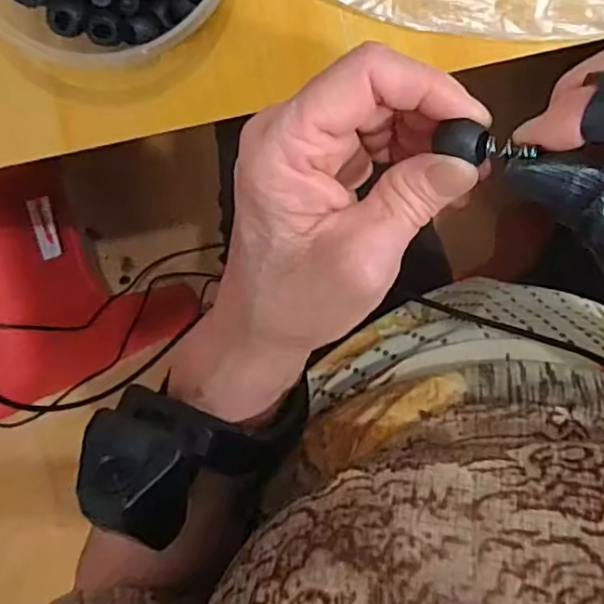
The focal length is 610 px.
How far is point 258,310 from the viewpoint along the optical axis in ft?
0.660

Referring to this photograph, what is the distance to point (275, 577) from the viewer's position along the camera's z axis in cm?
20.0

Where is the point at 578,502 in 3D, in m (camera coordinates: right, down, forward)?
(0.084, 0.057, 0.191)

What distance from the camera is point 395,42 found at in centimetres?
29.2

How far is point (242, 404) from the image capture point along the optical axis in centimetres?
23.7

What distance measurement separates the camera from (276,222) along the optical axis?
0.610 feet

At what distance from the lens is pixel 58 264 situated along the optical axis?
0.645m

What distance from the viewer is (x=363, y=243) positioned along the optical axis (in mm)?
181

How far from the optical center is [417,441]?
0.276 m

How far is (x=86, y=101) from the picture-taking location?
33.5 cm
